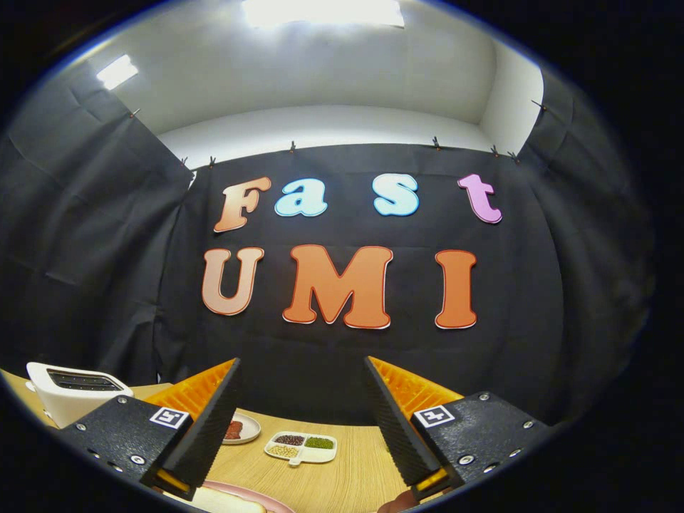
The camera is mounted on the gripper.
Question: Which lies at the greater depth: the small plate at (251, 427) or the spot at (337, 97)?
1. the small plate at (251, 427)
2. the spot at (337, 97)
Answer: 2

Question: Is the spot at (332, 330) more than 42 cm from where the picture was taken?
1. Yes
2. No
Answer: 1

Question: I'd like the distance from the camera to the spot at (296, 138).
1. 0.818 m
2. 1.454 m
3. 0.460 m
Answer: 2

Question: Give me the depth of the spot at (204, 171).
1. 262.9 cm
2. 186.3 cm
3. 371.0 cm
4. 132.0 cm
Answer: 4

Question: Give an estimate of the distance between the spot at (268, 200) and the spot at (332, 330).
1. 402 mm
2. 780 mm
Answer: 2

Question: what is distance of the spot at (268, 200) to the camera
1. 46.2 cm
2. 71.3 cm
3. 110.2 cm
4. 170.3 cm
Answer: 3

